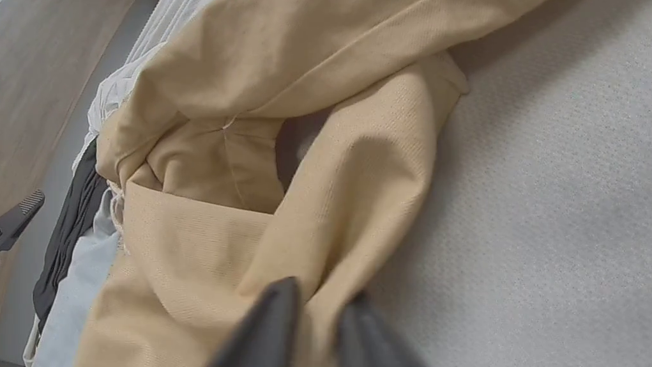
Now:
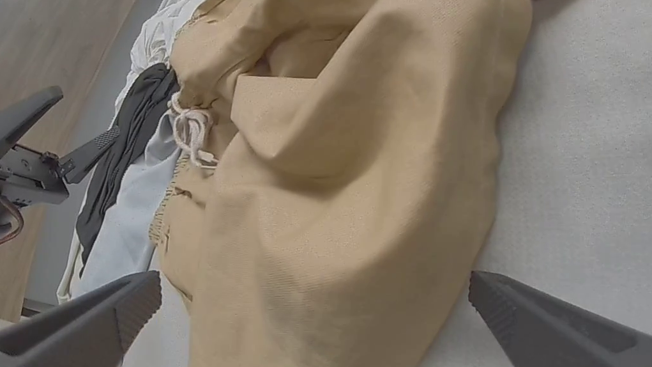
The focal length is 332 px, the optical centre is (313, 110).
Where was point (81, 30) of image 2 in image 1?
[48, 83]
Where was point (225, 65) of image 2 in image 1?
[121, 170]
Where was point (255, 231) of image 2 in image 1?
out of view
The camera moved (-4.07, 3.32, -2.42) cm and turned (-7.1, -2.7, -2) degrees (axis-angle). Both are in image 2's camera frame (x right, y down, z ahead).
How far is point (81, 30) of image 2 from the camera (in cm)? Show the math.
Match in image 1: (48, 83)
Lens distortion: too large to triangulate
Depth by eye ~ 87.0 cm
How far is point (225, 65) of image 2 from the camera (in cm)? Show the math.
Match in image 1: (121, 170)
Lens distortion: too large to triangulate
Depth by eye ~ 18.4 cm
